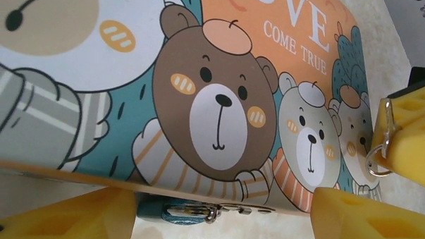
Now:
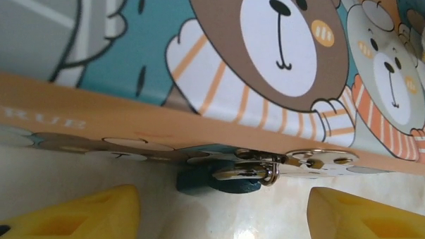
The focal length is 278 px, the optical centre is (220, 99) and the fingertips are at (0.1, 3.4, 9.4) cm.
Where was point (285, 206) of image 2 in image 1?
[232, 234]
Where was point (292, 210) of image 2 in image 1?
[237, 238]
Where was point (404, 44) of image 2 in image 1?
[331, 117]
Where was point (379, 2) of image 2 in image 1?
[315, 82]
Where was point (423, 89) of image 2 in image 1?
[341, 155]
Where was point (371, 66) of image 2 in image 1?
[295, 140]
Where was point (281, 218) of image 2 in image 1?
out of view
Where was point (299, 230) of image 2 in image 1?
out of view
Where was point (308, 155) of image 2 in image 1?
[236, 207]
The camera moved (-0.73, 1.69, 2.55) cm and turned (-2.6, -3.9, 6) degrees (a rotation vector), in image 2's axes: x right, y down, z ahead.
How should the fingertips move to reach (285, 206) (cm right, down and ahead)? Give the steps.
Same point in image 1: (232, 234)
Lens distortion: small
Without the rotation = (232, 234) rotated by (2.6, 3.9, -6) degrees = (264, 217)
Parallax in x = 264 - 285 = -21 px
Pixels from centre = 264 - 220 = 44 px
Depth = (focal length * move right - pixels from centre * move ahead) / parallax = (278 * (-0.73) - 44 * 2.55) / (-21) = (-202.94 - 112.2) / (-21) = -315.14 / (-21) = 15.0 cm
Right of the camera = (x - centre x) * depth / focal length = (285 - 220) * 15.0 / 278 = 3.5 cm
Down from the camera = (y - centre y) * depth / focal length = (206 - 99) * 15.0 / 278 = 5.8 cm
From the fingertips = (right, down, depth) - fingertips = (3.5, 5.8, 15.0) - (0.1, 3.4, 9.4) = (3.4, 2.4, 5.6) cm
Between the fingers? no
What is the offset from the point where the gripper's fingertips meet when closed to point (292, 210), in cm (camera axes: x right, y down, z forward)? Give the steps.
Same point in image 1: (237, 238)
Lens distortion: small
Without the rotation = (237, 238) rotated by (2.6, 3.9, -6) degrees = (269, 220)
Parallax in x = 269 - 292 = -23 px
Pixels from centre = 269 - 220 = 49 px
Depth = (focal length * move right - pixels from centre * move ahead) / parallax = (278 * (-0.73) - 49 * 2.55) / (-23) = (-202.94 - 124.95) / (-23) = -327.89 / (-23) = 14.3 cm
Right of the camera = (x - centre x) * depth / focal length = (292 - 220) * 14.3 / 278 = 3.7 cm
Down from the camera = (y - centre y) * depth / focal length = (210 - 99) * 14.3 / 278 = 5.7 cm
From the fingertips = (right, down, depth) - fingertips = (3.7, 5.7, 14.3) - (0.1, 3.4, 9.4) = (3.6, 2.3, 4.9) cm
Between the fingers? no
